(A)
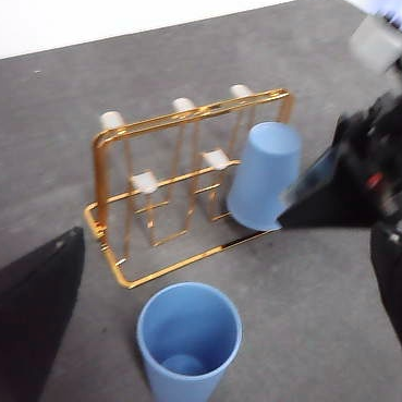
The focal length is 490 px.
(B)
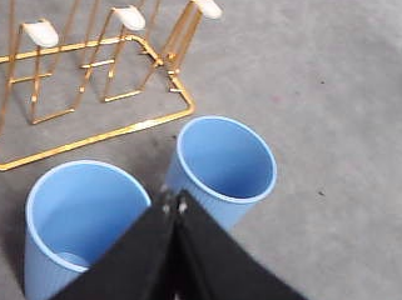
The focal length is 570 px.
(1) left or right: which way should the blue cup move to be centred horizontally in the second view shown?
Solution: right
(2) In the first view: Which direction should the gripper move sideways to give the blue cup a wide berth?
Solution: left
